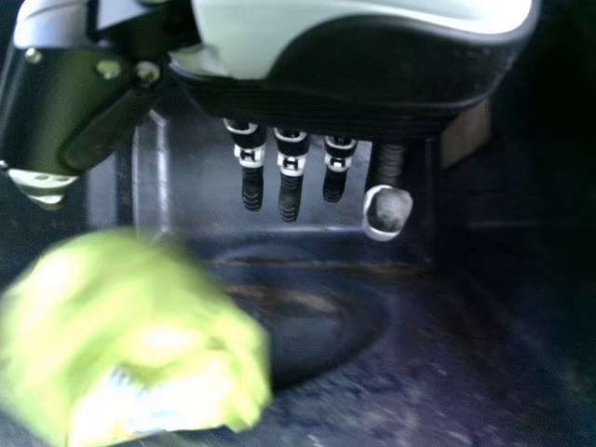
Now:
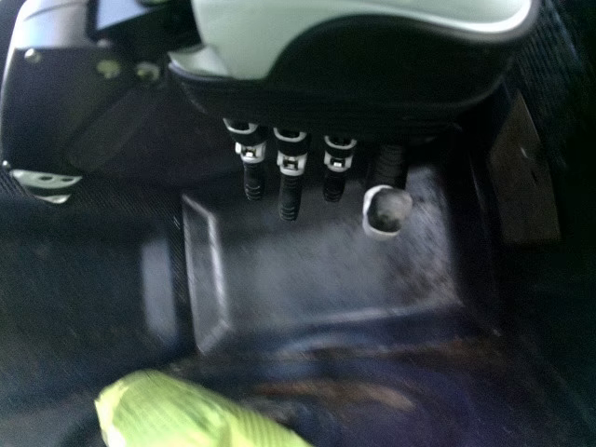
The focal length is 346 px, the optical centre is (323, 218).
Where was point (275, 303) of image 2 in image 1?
[217, 211]
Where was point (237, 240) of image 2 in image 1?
[186, 149]
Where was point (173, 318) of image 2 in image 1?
[115, 220]
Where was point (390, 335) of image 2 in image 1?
[325, 252]
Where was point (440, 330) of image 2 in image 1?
[373, 252]
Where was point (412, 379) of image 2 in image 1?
[339, 288]
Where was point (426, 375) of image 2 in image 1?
[353, 286]
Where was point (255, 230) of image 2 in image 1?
[205, 138]
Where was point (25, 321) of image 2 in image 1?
out of view
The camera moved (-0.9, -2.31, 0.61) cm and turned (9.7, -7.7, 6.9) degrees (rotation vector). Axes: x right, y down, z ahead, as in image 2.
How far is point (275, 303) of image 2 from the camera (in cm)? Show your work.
In image 1: (217, 211)
Lens distortion: small
With the camera's turn undone = (217, 211) rotated by (-9.7, 7.7, -6.9) degrees = (268, 279)
Parallax in y = 279 - 303 = -24 px
Pixels from centre = 279 - 218 = 61 px
Depth = (focal length × move down - pixels from centre × move ahead) / parallax = (346 × (-2.31) - 61 × 0.61) / (-24) = (-799.26 - 37.21) / (-24) = -836.47 / (-24) = 34.9 cm
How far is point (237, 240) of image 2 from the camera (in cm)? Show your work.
In image 1: (186, 149)
Lens distortion: too large to triangulate
Estimated depth ≈ 36.4 cm
